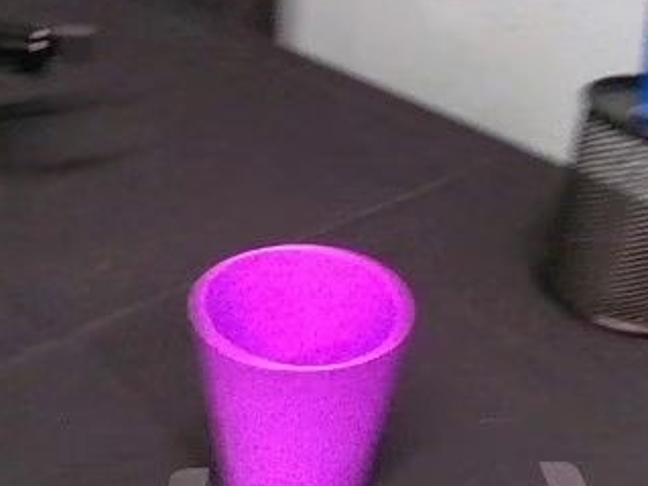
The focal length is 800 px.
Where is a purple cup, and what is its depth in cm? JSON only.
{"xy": [301, 324], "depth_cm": 27.4}
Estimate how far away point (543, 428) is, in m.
0.314
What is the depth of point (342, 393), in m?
0.218
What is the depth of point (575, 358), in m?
0.353
